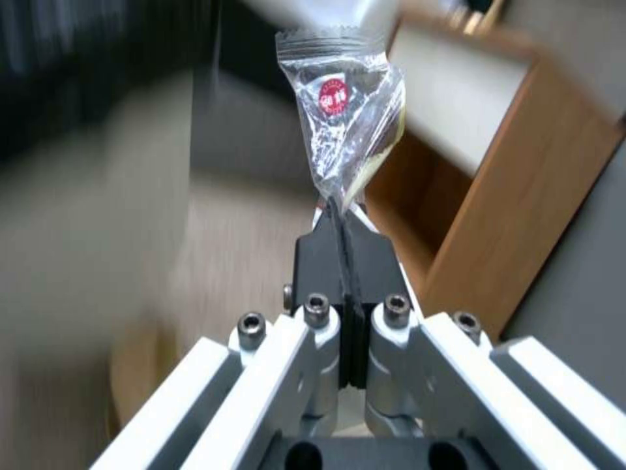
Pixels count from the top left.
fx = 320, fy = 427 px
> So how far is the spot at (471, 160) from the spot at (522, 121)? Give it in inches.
I'd say 3.3 inches.
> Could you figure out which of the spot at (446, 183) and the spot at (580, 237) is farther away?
The spot at (446, 183) sits farther back.
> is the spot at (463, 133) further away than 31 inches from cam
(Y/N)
N.
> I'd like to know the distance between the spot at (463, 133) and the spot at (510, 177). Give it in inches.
Around 3.7 inches.
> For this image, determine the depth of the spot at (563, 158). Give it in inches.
About 22.2 inches from the camera.
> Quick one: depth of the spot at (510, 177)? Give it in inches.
21.1 inches, roughly.
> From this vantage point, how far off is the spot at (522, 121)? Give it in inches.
Roughly 19.3 inches from the viewpoint.
